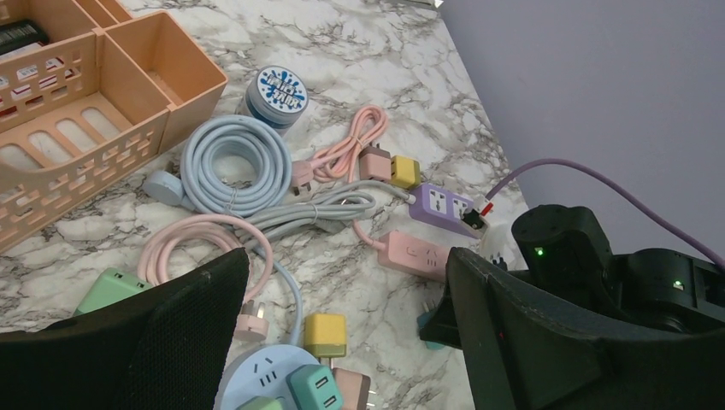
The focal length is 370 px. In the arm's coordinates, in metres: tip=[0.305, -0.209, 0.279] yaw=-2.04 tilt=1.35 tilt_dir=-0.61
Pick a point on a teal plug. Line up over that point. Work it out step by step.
Teal plug: pixel (310, 380)
Where the gripper would land: (199, 327)
Error right in the image ~ 0.084 m
Error up in the image ~ -0.046 m
Image right, in the arm's axes = (cos(yaw), sin(yaw)) = (cos(-2.04), sin(-2.04)) = (-0.452, -0.892)
Image up, in the arm's axes = (-sin(yaw), cos(yaw)) = (0.892, -0.452)
Move = error right * image right + error up * image up = 0.084 * (-0.452, -0.892) + (-0.046) * (0.892, -0.452) = (-0.079, -0.054) m
Target = tip + move = (0.305, -0.209) + (-0.079, -0.054) = (0.226, -0.263) m
Distance to move = sqrt((-0.079)**2 + (-0.054)**2) = 0.096 m
Lined up before the move (within 0.02 m)? 0.096 >= 0.02, so no
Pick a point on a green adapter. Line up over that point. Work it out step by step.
Green adapter: pixel (116, 285)
Where the gripper would land: (199, 327)
Error right in the image ~ -0.074 m
Error up in the image ~ 0.022 m
Image right, in the arm's axes = (cos(yaw), sin(yaw)) = (cos(-2.04), sin(-2.04)) = (-0.452, -0.892)
Image up, in the arm's axes = (-sin(yaw), cos(yaw)) = (0.892, -0.452)
Move = error right * image right + error up * image up = -0.074 * (-0.452, -0.892) + 0.022 * (0.892, -0.452) = (0.053, 0.056) m
Target = tip + move = (0.305, -0.209) + (0.053, 0.056) = (0.358, -0.153) m
Distance to move = sqrt(0.053**2 + 0.056**2) = 0.077 m
Lined up before the move (within 0.02 m)? 0.077 >= 0.02, so no
